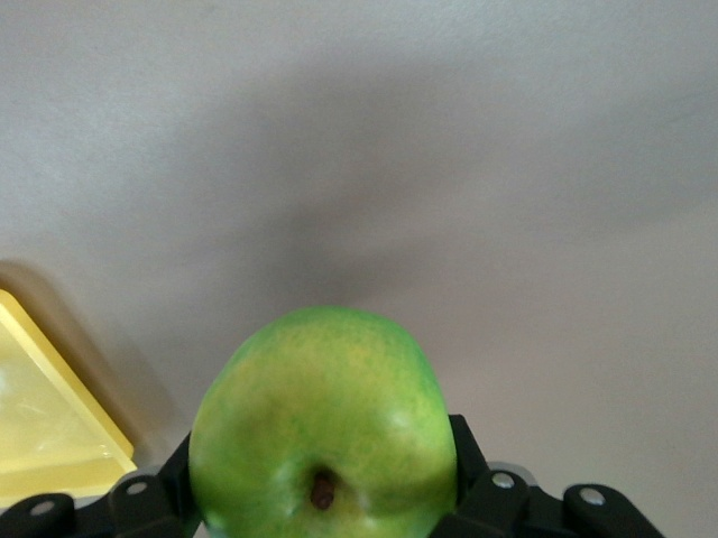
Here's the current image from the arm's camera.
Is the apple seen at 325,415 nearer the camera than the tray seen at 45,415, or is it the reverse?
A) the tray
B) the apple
B
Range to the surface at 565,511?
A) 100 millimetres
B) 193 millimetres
A
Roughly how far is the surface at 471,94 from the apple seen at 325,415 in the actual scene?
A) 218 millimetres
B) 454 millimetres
A
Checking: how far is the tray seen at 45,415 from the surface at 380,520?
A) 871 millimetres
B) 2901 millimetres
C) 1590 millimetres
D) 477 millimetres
D
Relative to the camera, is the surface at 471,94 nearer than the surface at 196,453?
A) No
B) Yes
A
